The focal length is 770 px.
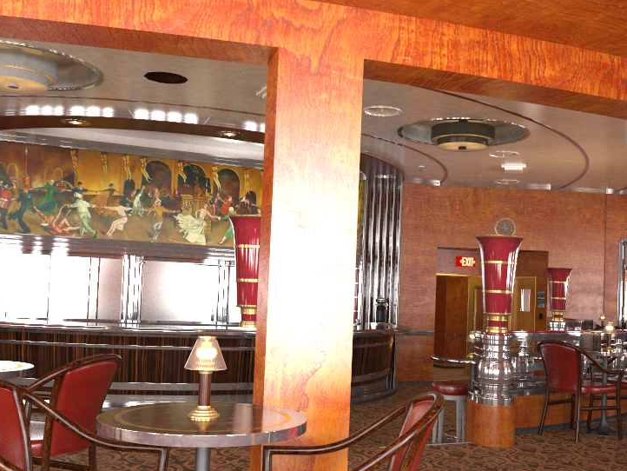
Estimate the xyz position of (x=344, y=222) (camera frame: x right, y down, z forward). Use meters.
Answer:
(0.12, -0.05, 3.01)

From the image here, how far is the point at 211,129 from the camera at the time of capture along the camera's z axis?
9.93 m

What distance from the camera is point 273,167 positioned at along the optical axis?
297cm

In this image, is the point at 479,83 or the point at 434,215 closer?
the point at 479,83

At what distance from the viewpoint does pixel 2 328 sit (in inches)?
374

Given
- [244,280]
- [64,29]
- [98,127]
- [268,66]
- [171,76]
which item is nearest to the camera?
[64,29]

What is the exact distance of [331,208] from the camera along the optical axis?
2997 millimetres

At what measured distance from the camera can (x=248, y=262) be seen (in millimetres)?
5190

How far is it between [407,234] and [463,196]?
1.26 metres

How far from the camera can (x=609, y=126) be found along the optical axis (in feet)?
29.0

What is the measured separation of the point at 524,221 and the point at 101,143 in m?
7.27

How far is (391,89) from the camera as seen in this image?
25.6 ft

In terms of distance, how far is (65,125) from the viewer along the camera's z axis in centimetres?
1015

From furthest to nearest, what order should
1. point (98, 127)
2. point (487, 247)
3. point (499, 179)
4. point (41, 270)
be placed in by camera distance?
point (499, 179)
point (41, 270)
point (98, 127)
point (487, 247)

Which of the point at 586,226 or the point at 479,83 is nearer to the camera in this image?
the point at 479,83

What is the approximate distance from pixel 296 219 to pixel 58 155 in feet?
31.5

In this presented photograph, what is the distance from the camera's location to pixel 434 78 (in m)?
3.28

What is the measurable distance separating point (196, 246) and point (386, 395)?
381 centimetres

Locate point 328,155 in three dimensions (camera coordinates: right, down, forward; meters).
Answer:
(0.06, -0.31, 3.01)

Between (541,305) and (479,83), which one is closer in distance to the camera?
(479,83)

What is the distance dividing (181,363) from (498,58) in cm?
695

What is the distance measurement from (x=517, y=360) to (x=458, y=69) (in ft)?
12.9

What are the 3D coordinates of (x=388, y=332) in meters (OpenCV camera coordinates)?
(1.08, 1.40, 11.02)
